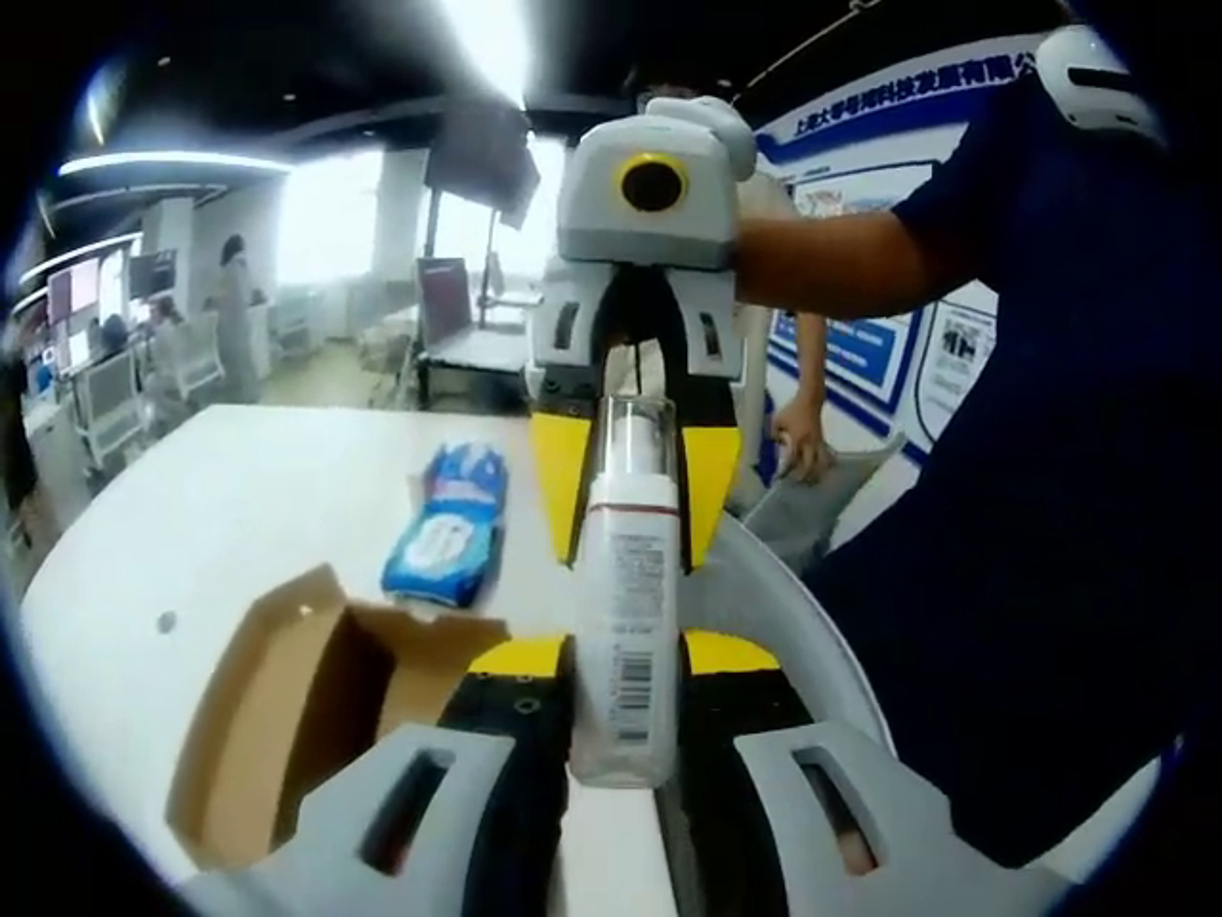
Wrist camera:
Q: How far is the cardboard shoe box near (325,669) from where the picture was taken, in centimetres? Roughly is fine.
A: 22 cm
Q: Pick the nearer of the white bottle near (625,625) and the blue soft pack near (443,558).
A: the white bottle
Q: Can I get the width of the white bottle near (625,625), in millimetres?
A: 25 mm
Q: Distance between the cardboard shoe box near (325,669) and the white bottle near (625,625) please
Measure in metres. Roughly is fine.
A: 0.29 m
